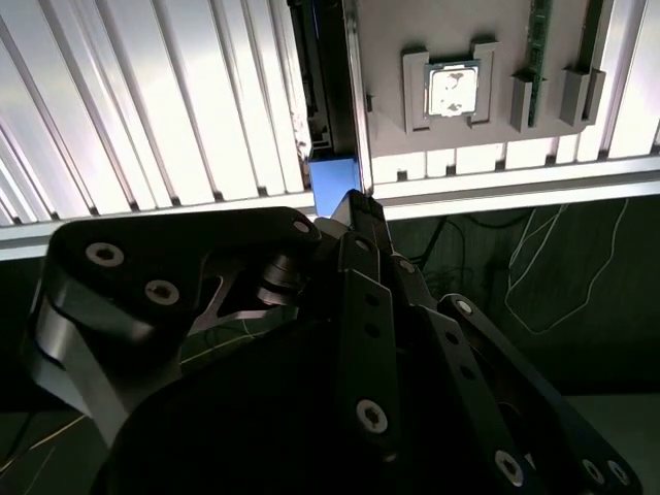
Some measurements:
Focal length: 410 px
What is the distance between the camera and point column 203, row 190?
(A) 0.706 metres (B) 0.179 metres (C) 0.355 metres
(C)
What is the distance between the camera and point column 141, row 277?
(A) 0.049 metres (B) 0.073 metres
(B)
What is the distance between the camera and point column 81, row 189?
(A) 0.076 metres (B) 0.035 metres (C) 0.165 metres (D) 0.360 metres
(D)
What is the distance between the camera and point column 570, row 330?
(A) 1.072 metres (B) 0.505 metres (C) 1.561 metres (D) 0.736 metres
(C)
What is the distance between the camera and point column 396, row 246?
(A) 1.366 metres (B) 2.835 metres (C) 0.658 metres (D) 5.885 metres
(A)
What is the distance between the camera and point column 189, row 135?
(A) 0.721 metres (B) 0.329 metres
(B)
